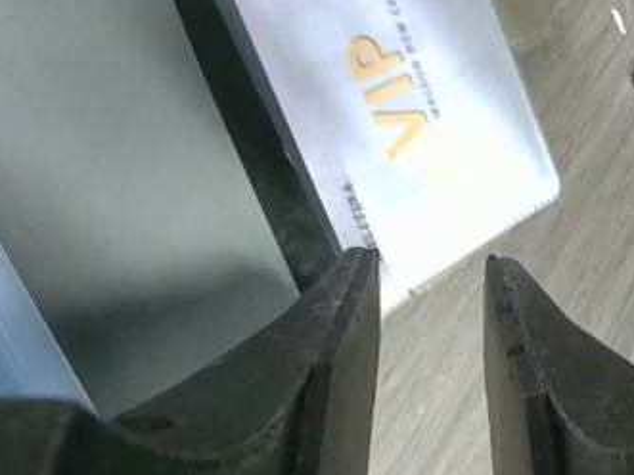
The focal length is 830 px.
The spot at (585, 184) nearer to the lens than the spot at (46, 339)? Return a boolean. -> False
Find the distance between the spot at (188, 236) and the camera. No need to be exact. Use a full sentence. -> The scene depth at the spot at (188, 236) is 155mm.
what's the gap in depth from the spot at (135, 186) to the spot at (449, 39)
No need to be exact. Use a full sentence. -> Measured from the camera, the spot at (449, 39) sits behind the spot at (135, 186) by 32mm.
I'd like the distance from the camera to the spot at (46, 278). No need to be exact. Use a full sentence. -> The distance between the lens and the spot at (46, 278) is 143mm.
